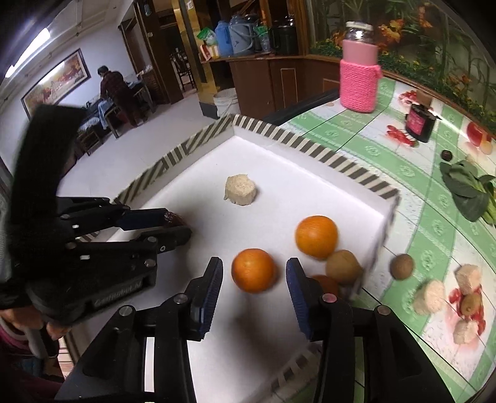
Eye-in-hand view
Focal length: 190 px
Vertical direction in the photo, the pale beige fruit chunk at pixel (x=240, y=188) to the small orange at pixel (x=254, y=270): down.
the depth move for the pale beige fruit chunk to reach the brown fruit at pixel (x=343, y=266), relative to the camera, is closer
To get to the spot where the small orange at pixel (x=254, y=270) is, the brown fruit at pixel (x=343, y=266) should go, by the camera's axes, 6.1 cm to the left, 0.2 cm down and 0.7 cm forward.
